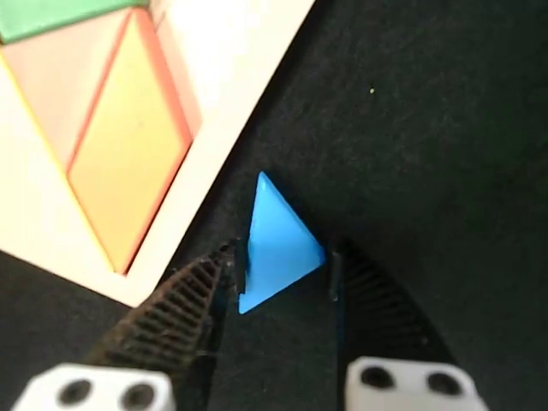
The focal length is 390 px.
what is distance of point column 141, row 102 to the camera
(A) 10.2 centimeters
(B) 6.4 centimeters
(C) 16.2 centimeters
(A) 10.2 centimeters
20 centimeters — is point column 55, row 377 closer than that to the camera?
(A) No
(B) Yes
(B) Yes
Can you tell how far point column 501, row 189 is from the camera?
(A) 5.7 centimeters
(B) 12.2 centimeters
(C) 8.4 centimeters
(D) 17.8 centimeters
(B) 12.2 centimeters
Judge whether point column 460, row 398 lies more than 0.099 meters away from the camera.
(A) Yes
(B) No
(B) No
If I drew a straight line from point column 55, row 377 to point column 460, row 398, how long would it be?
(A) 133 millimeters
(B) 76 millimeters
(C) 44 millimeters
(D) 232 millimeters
(B) 76 millimeters
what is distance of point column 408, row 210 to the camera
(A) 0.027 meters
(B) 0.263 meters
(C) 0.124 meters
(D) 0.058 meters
(C) 0.124 meters
